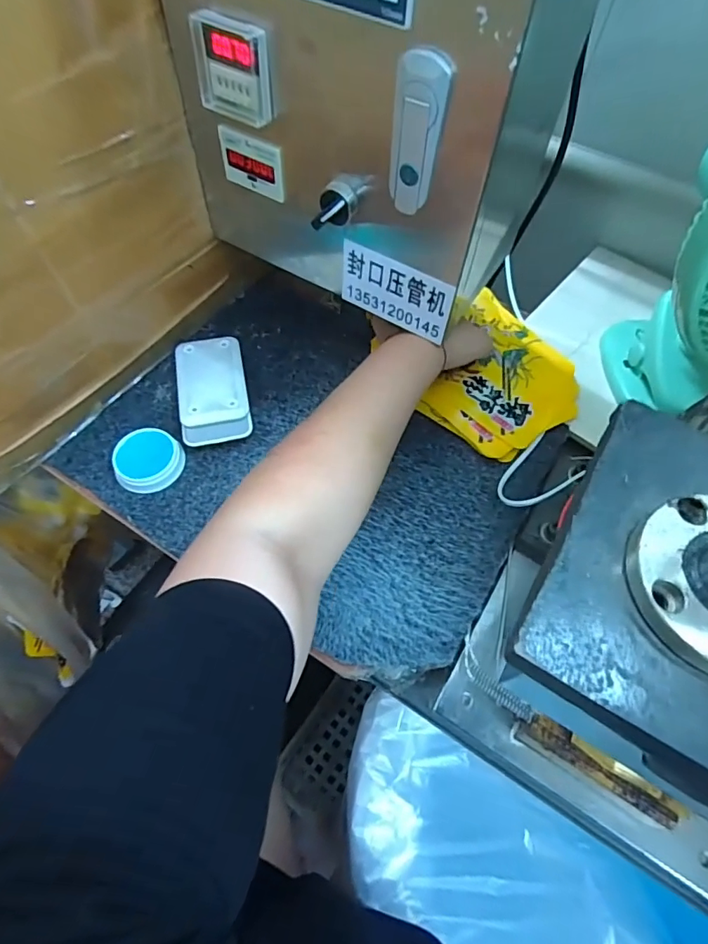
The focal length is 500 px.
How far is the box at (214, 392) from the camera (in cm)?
50.5
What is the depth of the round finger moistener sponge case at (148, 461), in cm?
46.5
